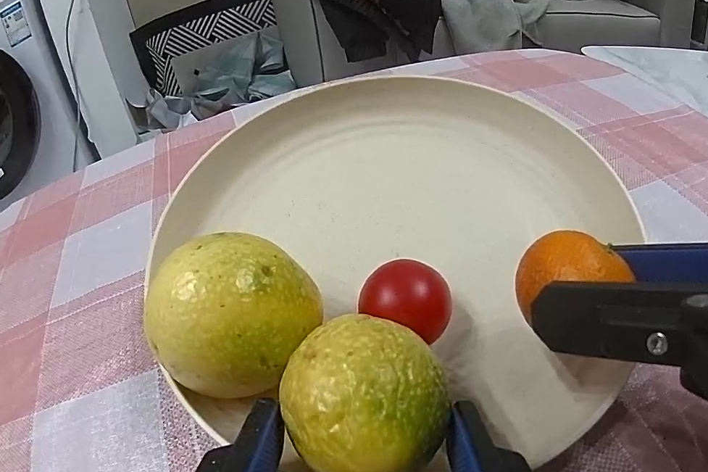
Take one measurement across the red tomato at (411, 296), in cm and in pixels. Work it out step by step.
Physical size ≈ 3.1 cm
Opposite edges: (368, 277), (451, 314)
Size in the image = sqrt((451 - 368)^2 + (314 - 277)^2) = 91 px
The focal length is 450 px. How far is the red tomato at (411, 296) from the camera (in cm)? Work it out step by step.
Depth = focal length * physical size / size in the image = 450 * 3.1 / 91 = 15.3 cm
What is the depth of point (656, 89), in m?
0.327
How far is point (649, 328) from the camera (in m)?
0.080
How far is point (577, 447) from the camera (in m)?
0.131
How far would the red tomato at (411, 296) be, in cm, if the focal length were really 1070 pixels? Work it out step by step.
Depth = focal length * physical size / size in the image = 1070 * 3.1 / 91 = 36.5 cm
